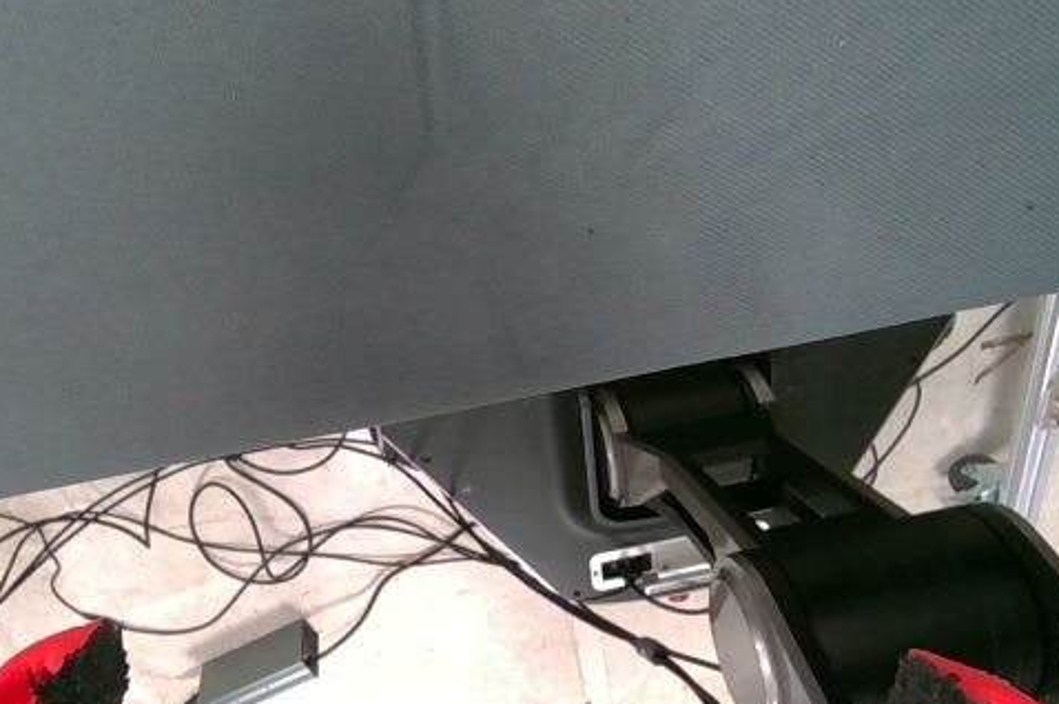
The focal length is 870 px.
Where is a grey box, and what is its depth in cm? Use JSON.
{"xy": [275, 663], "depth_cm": 141.9}
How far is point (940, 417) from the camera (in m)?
1.319
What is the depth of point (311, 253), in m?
0.198
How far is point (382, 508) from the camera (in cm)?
133.7
